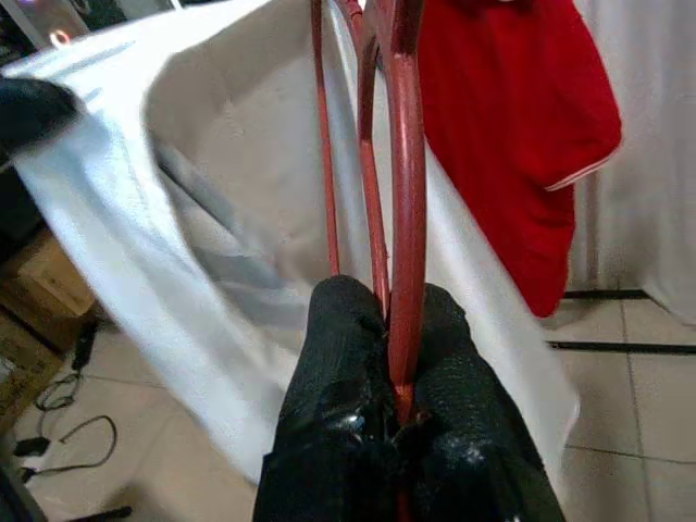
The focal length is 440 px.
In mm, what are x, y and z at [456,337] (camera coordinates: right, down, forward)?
(17, 13, 71)

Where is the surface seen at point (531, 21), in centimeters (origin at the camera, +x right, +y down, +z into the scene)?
(20.7, -26.6, 49.2)

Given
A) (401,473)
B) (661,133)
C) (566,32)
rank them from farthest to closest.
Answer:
1. (661,133)
2. (566,32)
3. (401,473)

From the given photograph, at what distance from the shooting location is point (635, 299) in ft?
3.117

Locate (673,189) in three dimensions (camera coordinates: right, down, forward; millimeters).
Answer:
(530, -108, 709)

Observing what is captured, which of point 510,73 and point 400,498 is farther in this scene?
point 510,73

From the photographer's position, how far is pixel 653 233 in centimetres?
79.6

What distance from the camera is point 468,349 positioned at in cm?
6.9

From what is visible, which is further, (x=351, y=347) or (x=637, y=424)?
(x=637, y=424)

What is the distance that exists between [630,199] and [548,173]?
321mm

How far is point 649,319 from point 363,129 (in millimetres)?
1016

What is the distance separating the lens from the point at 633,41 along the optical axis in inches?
24.48

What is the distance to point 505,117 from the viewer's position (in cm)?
59.8

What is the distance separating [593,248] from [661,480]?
0.434 metres

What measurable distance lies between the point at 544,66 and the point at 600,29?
0.230 meters

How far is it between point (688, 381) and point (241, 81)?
98.2cm

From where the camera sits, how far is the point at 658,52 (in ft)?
1.983

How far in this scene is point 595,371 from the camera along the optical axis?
2.899ft

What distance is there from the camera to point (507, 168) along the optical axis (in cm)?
66.4

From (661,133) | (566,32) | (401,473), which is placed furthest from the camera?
(661,133)

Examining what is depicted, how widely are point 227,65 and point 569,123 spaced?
1.556 feet

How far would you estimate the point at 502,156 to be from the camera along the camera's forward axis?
0.654 m

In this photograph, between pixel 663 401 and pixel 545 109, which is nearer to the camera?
pixel 545 109
